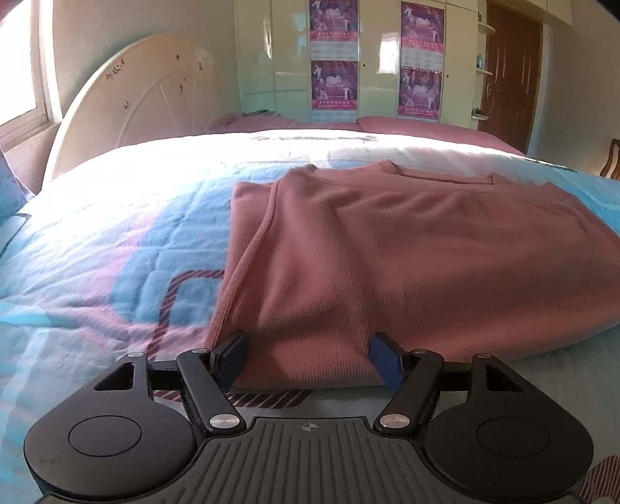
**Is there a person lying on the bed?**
No, nobody is there.

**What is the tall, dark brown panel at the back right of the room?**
It is a wooden door.

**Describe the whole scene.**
A black two-fingered gripper is held over a bed covered with a blue and white patterned sheet, where a folded dusty-pink cloth is lying. Behind the bed are cream cupboards with purple-pink printed sheets on them and a brown door, and a window lets in light on the left.

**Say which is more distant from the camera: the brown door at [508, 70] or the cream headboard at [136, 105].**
brown door

